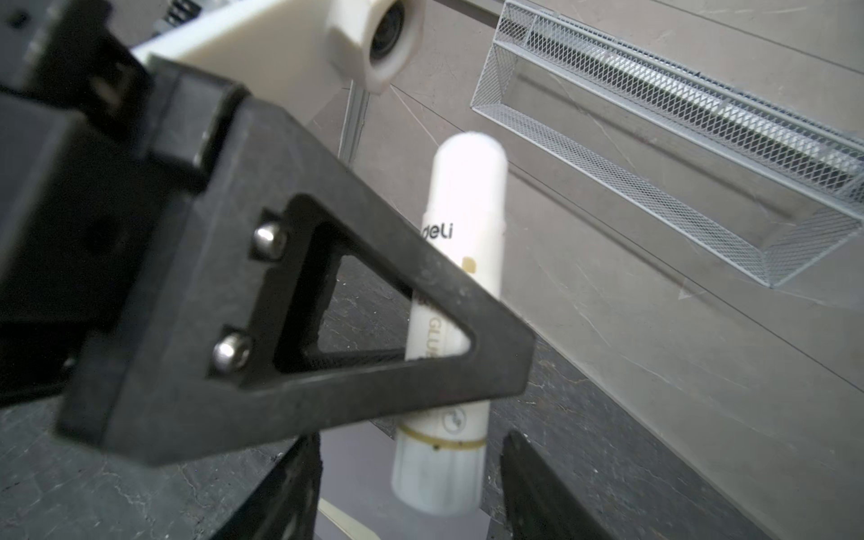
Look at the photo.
[request] Tell me how far the end effector's fingertips are from the glue stick at [467, 200]. Answer in cm. Tell me briefly.
[reply] approx 7.1 cm
